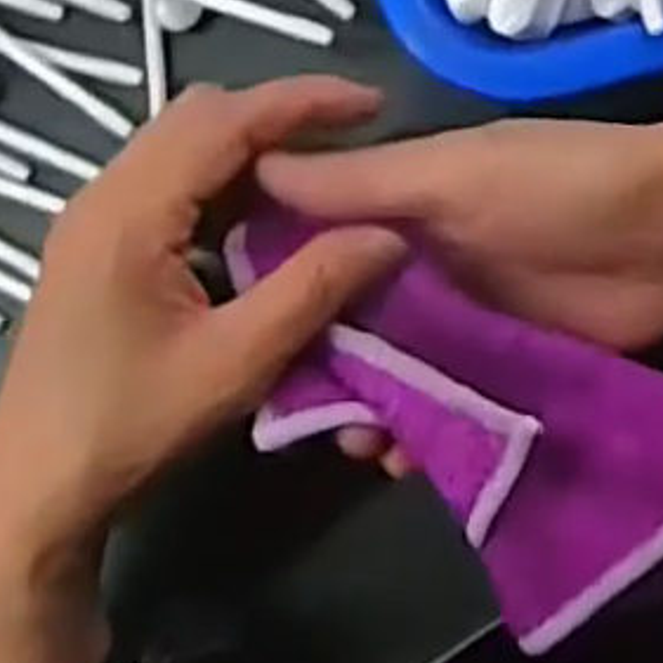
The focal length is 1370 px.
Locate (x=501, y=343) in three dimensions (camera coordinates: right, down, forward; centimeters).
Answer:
(4.7, 0.3, 37.7)

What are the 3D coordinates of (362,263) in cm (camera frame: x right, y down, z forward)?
(0.8, -1.8, 37.0)

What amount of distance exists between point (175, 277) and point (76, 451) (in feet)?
0.166

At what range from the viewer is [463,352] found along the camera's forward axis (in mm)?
378

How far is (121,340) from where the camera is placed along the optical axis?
356 millimetres

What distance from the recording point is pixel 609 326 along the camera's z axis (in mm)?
381

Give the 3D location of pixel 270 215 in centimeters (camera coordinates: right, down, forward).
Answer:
(-1.7, -3.3, 39.0)

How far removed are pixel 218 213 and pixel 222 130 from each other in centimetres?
2.8

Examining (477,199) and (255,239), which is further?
(255,239)

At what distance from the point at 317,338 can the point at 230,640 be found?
0.089 m

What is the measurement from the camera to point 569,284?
380 mm

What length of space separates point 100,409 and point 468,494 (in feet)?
0.324

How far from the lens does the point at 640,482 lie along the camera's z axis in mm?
379

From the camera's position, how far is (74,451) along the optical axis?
35.7 centimetres

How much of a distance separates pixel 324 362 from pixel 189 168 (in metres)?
0.064

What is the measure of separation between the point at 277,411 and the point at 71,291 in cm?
6.2

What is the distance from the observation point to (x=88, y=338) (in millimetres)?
358

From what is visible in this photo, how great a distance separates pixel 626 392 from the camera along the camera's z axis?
0.375m

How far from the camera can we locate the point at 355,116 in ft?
1.234
